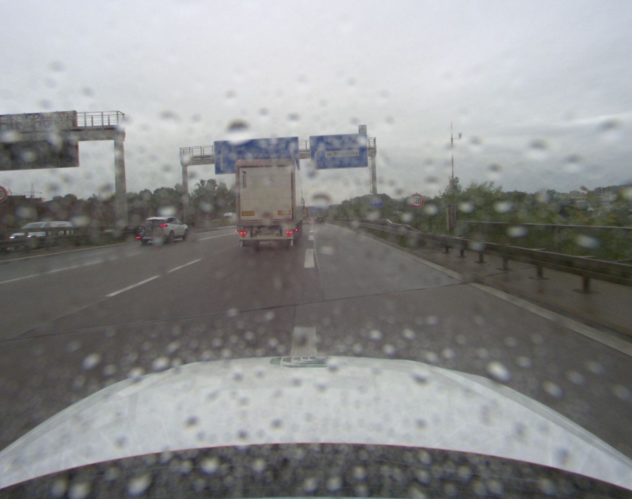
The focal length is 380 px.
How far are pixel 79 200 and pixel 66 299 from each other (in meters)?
55.3

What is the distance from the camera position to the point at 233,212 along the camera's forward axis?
15293mm

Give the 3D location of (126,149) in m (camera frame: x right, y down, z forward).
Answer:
(-20.32, -10.52, 38.77)

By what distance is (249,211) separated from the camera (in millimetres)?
15390

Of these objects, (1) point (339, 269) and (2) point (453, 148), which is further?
(2) point (453, 148)

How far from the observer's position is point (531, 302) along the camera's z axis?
21.4 ft

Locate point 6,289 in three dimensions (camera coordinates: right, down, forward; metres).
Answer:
(-6.73, 0.85, 8.04)

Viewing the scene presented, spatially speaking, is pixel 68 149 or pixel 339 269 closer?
pixel 339 269

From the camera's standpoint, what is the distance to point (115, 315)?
5877 mm

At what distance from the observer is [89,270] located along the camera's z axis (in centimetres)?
1108

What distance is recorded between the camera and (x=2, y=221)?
39.2 meters

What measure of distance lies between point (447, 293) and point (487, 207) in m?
13.8

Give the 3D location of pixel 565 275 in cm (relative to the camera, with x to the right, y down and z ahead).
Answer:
(510, 50, 818)

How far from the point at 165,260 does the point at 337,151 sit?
94.7 ft

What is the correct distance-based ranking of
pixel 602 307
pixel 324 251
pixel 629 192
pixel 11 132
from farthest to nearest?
pixel 11 132 → pixel 324 251 → pixel 629 192 → pixel 602 307

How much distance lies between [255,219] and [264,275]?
6.10 metres

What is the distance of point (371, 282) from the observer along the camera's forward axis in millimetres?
8650

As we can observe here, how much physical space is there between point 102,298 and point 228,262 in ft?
18.4

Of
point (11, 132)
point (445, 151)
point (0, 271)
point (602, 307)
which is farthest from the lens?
point (11, 132)

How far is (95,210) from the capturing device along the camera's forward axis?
56.4 m

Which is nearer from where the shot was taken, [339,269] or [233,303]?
[233,303]

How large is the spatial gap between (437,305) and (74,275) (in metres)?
9.23

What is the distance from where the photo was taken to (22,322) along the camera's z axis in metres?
5.37
